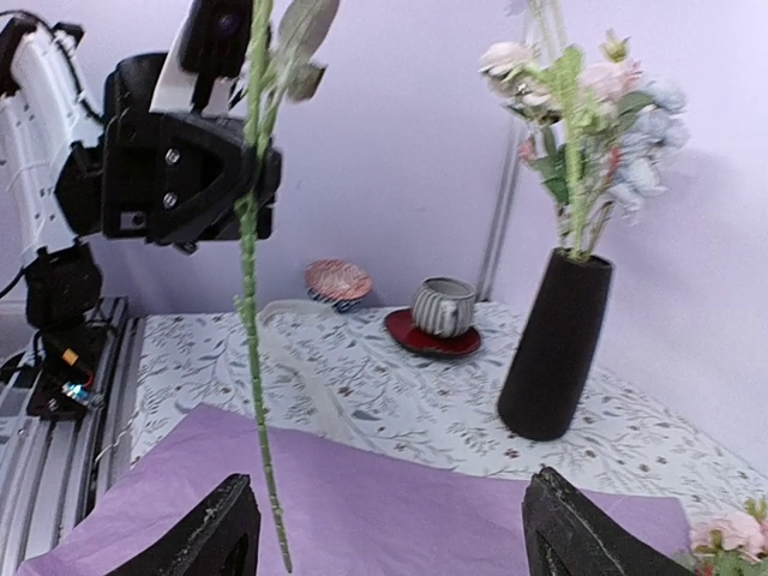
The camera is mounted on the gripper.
[request] If the black vase were nudged toward the picture's centre line, which way would it travel, right or left?
[reply] left
[request] To set a cup down as far from the black vase as possible, which side of the image should it go on, right or left?
[reply] left
